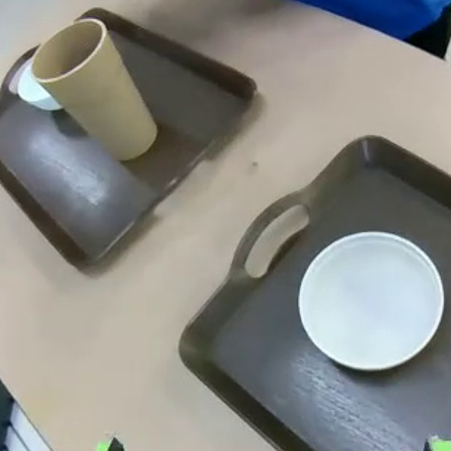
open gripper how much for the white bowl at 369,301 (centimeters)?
The white bowl at 369,301 is approximately 11.5 cm in width.
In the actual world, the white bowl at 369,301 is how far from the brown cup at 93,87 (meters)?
The brown cup at 93,87 lies at a distance from the white bowl at 369,301 of about 0.331 m.
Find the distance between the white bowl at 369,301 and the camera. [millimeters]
The white bowl at 369,301 has a depth from the camera of 447 mm.
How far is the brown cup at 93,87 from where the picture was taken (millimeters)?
The brown cup at 93,87 has a depth from the camera of 470 mm.
